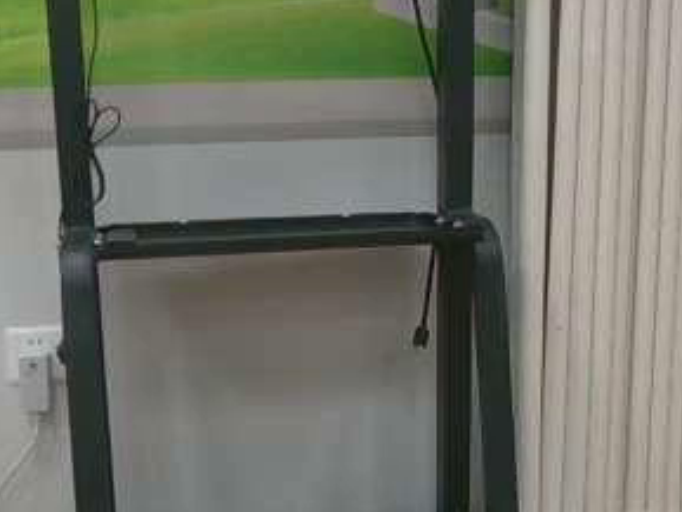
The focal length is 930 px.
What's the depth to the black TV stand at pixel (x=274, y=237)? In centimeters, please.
I'd estimate 110.8 cm.

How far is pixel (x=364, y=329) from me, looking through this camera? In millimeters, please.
Pixel (x=364, y=329) sits about 1446 mm away.

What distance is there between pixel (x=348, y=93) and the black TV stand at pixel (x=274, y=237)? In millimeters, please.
The distance is about 370 mm.

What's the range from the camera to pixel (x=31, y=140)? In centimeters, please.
Looks like 132.0 cm.

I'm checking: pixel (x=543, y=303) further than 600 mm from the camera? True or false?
True

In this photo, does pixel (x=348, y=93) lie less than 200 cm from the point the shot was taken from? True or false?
True

